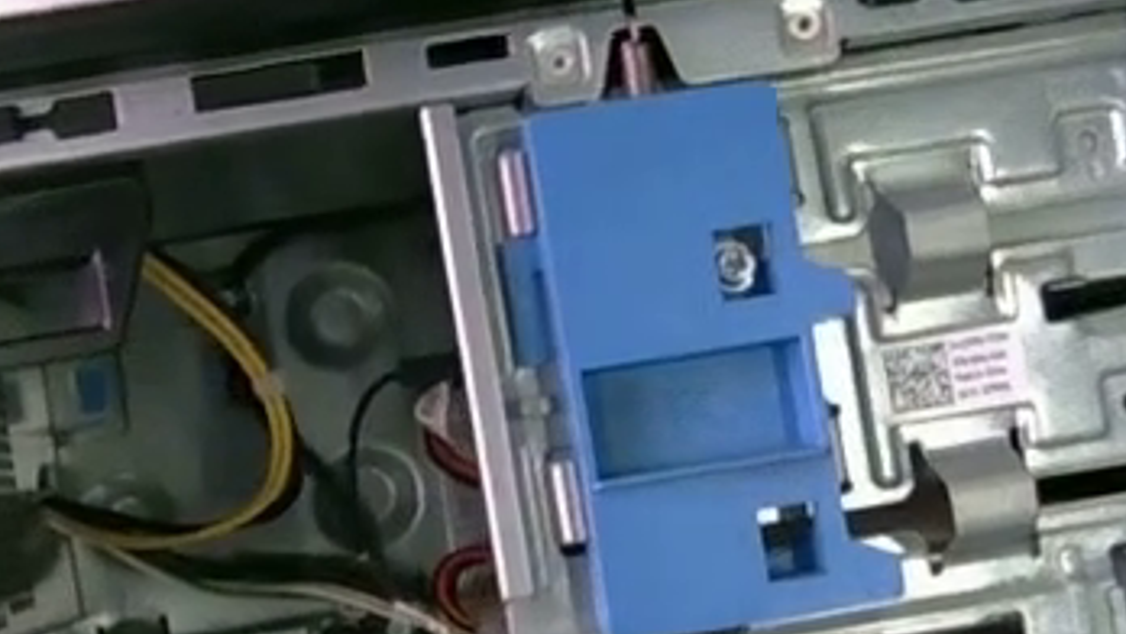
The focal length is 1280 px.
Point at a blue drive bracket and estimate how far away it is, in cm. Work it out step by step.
Position in the image: (668, 302)
Edge pixels: (643, 98), (736, 626)
Apparent size = √((736 − 643)² + (626 − 98)²) = 536 px
True size ≈ 8.1 cm
Distance from the camera = focal length × true size ÷ apparent size = 1280 × 8.1 ÷ 536 = 19.3 cm
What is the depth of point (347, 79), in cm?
19.7
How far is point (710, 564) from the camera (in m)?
0.192
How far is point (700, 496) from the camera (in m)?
0.192
